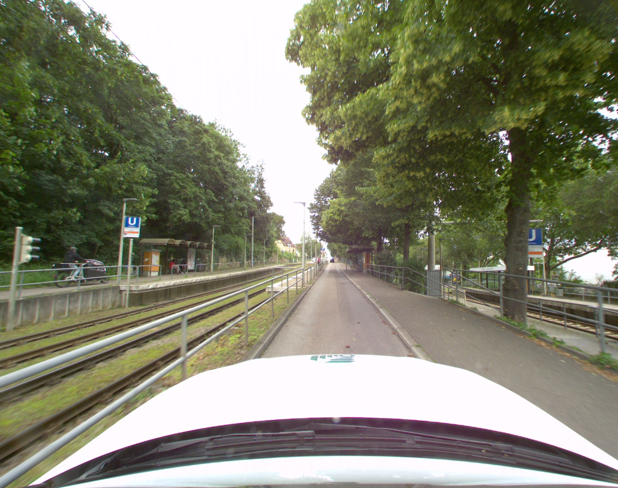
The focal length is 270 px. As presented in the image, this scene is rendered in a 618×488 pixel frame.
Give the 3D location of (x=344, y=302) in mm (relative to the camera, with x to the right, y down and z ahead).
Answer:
(1187, 1875, 8833)

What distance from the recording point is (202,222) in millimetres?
25789

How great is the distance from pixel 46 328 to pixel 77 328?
0.79 m

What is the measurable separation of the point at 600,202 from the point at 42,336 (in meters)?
34.2

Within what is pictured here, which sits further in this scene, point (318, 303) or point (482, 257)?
point (482, 257)

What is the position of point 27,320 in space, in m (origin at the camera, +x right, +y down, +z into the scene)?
(-9.13, 2.48, 9.61)

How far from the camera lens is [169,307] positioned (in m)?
13.5

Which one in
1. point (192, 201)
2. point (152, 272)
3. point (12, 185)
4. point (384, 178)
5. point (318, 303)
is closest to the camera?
point (384, 178)

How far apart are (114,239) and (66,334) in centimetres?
1183

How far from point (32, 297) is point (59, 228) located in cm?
1069

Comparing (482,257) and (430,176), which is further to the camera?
(482,257)

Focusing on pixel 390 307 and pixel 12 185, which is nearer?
pixel 390 307

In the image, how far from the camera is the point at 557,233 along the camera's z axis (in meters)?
26.5

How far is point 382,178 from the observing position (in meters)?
5.79

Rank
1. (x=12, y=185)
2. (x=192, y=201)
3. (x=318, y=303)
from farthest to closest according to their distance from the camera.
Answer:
(x=192, y=201), (x=12, y=185), (x=318, y=303)

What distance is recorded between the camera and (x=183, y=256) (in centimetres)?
2697

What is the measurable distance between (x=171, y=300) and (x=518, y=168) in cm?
1734

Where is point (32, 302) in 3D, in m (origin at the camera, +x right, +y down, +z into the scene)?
(-9.10, 1.94, 9.77)

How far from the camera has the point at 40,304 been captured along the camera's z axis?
10.0 metres

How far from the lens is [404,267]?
12132 millimetres

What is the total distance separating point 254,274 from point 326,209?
1254 cm

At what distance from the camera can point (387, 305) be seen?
7.42 metres

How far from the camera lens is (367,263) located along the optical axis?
2545cm
